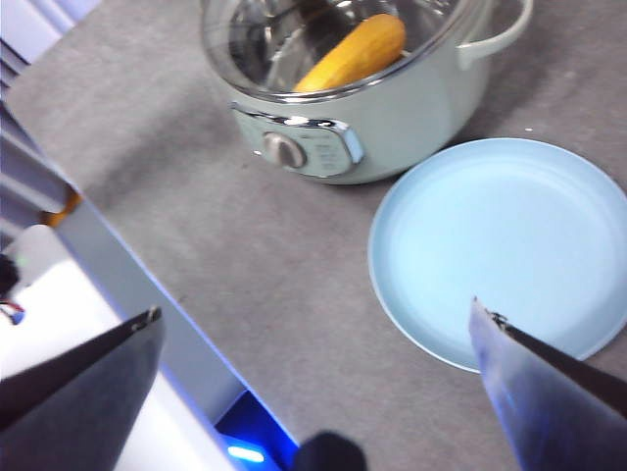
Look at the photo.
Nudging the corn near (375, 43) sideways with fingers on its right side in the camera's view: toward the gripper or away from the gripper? toward the gripper
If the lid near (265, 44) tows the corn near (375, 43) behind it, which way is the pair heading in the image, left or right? left
